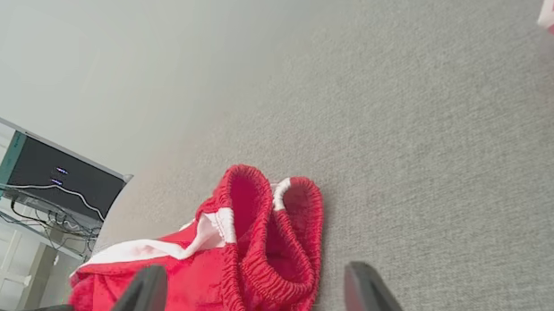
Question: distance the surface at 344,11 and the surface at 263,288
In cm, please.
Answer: roughly 26.4 cm

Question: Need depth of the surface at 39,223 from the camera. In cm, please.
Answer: The surface at 39,223 sits about 180.7 cm away.

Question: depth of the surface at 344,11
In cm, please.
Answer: 40.1 cm, roughly.

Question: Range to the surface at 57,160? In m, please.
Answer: The surface at 57,160 sits about 1.663 m away.

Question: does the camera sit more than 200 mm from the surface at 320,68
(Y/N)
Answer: Y

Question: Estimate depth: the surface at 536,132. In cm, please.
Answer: Depth: 19.3 cm.

